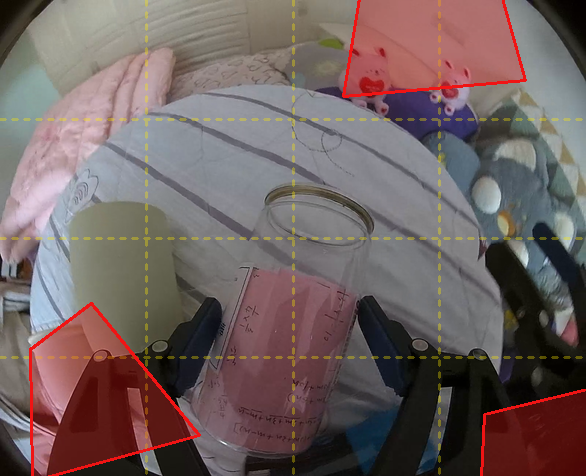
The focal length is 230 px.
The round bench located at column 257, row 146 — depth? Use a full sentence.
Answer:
The round bench located at column 257, row 146 appears at a camera distance of 19.3 cm.
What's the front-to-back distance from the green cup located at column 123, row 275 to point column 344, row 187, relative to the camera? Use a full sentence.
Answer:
The extra depth of point column 344, row 187 over the green cup located at column 123, row 275 is 8.5 cm.
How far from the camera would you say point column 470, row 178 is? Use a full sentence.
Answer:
As far as I can tell, point column 470, row 178 is 44.4 cm from the camera.
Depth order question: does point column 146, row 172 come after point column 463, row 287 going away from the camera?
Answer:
yes
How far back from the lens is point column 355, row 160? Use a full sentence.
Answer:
In this image, the depth of point column 355, row 160 is roughly 18.9 cm.
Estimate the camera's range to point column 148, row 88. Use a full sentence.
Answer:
The distance from the camera to point column 148, row 88 is 61.9 cm.
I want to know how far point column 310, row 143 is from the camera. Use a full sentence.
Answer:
The z-distance from the camera to point column 310, row 143 is 19.5 cm.
